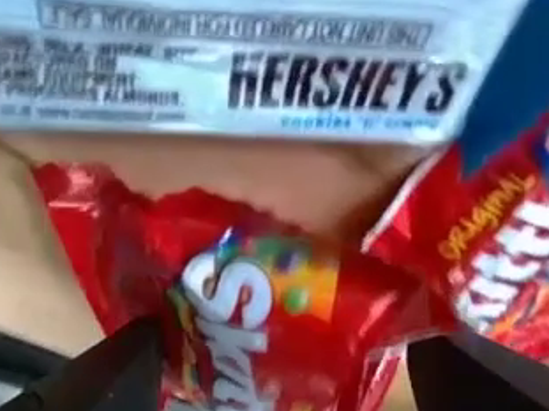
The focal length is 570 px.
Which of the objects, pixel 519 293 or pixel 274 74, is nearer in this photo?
pixel 274 74

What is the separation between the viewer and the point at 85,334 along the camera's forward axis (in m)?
0.126

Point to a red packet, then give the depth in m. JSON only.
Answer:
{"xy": [263, 337], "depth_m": 0.093}

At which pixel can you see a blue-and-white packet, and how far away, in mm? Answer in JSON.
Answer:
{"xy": [228, 44], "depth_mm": 71}

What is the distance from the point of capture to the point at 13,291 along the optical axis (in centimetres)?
11.2

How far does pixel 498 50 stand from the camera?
0.254 feet

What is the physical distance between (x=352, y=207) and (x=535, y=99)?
3.6cm

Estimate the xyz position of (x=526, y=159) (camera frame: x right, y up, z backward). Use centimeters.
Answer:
(3.7, 0.7, -8.6)

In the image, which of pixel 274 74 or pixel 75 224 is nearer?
pixel 274 74

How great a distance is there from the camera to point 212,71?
0.073 metres

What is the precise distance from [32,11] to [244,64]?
0.025 metres

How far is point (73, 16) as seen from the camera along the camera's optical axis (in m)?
0.065

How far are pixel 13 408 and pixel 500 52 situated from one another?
3.01 inches

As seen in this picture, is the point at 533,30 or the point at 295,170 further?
the point at 295,170

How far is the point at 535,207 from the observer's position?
8.8 cm

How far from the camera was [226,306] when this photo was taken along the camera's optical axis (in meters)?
0.091

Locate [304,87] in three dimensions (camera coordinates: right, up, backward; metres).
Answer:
(0.004, 0.015, -0.076)

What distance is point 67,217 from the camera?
0.095 metres

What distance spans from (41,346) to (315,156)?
0.081 m
